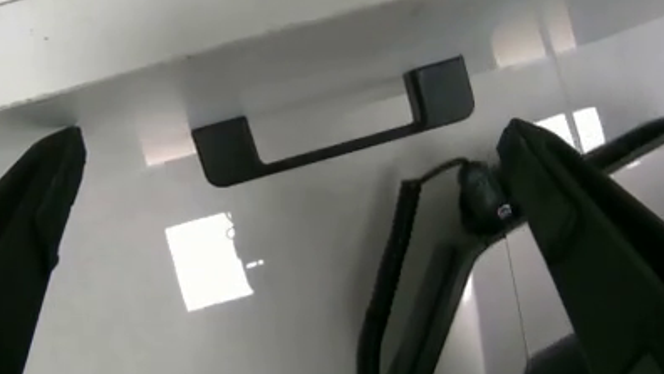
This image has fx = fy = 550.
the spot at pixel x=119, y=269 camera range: 59.4 centimeters.
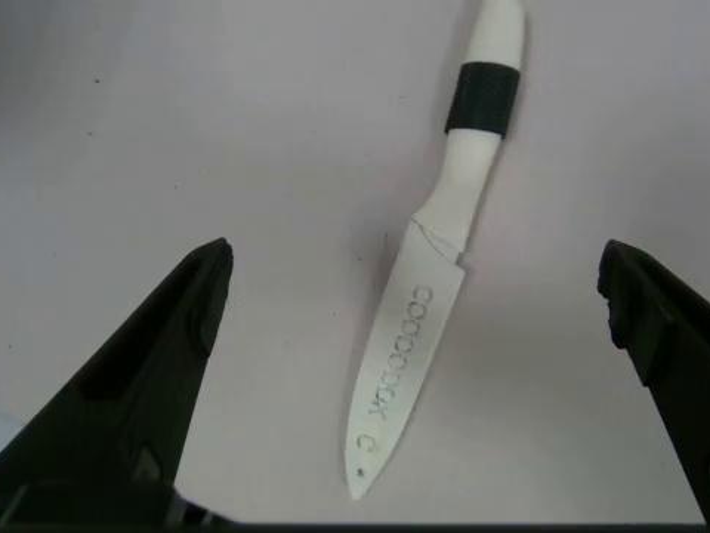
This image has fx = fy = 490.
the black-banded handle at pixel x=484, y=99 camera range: 15.8 centimeters.
